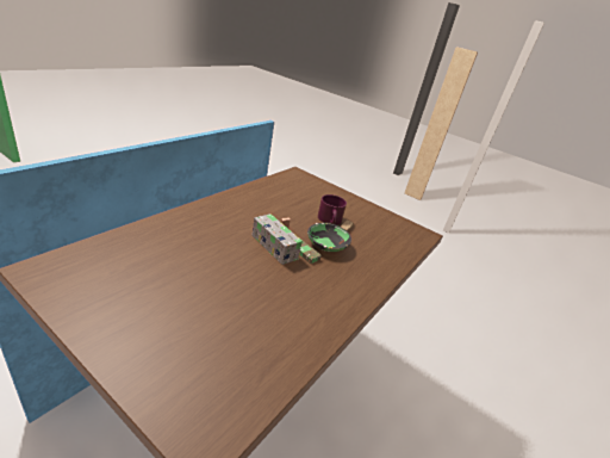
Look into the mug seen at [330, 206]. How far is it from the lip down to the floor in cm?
~5.8 cm
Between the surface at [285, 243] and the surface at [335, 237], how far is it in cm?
~19.7 cm
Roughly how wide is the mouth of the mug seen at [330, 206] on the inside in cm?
~6.9 cm
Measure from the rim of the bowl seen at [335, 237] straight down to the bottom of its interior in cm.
~2.8 cm
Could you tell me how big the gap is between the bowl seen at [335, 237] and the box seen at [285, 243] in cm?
~5.1 cm
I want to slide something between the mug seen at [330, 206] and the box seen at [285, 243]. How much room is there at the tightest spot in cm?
~16.8 cm
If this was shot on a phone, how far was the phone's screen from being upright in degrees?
~31°
